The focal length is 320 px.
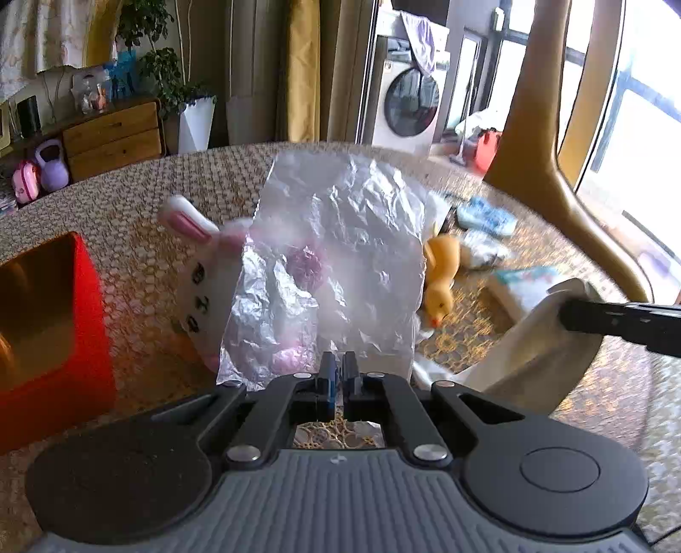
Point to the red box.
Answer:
[47, 324]

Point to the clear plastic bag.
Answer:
[336, 255]

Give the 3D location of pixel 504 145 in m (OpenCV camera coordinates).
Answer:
(0.463, -0.381, 0.732)

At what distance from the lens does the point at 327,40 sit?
123.3 centimetres

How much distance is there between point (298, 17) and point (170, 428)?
5.380 ft

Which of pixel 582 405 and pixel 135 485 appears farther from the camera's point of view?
pixel 582 405

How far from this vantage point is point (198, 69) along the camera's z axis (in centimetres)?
130.9

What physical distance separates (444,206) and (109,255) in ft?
1.400

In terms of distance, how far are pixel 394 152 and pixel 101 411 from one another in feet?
2.165

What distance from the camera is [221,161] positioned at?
1.725ft

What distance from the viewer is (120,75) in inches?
44.45

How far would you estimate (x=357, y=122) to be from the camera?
1510 millimetres

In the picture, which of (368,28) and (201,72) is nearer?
(368,28)

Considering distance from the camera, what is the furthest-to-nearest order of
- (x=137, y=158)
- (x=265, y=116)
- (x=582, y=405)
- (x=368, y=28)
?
(x=265, y=116), (x=137, y=158), (x=368, y=28), (x=582, y=405)

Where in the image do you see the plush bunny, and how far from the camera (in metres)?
(199, 276), 0.180 metres

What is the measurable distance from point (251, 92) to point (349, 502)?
1757mm

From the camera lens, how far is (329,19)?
1157 mm

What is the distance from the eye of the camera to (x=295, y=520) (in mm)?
44

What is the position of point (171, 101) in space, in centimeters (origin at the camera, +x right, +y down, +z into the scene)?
(-79.7, -87.8, 119.8)

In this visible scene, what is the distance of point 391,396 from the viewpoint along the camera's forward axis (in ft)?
0.283
